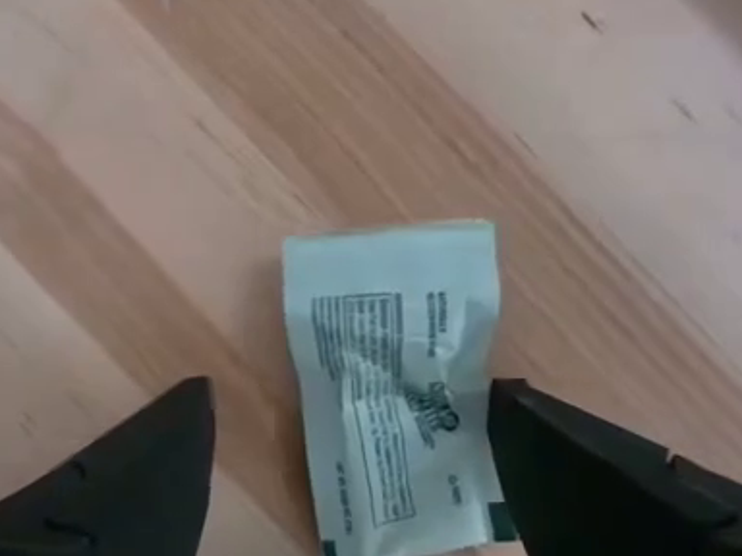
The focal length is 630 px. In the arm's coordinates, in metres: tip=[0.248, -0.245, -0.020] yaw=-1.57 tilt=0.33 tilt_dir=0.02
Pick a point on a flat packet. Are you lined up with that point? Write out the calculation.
Flat packet: at (397, 394)
Where the gripper would land: (361, 402)
Gap right in the image ~ 0.004 m
Gap up in the image ~ 0.003 m
Image right, in the arm's axes = (cos(yaw), sin(yaw)) = (cos(-1.57), sin(-1.57)) = (0.001, -1.000)
Image up, in the arm's axes = (-sin(yaw), cos(yaw)) = (1.000, 0.001)
Move = gap right * image right + gap up * image up = 0.004 * (0.001, -1.000) + 0.003 * (1.000, 0.001) = (0.003, -0.004) m
Target = tip + move = (0.248, -0.245) + (0.003, -0.004) = (0.251, -0.249) m
Length of the move = sqrt(0.003**2 + (-0.004)**2) = 0.005 m
Lined up (within 0.02 m)? 0.005 < 0.02, so yes
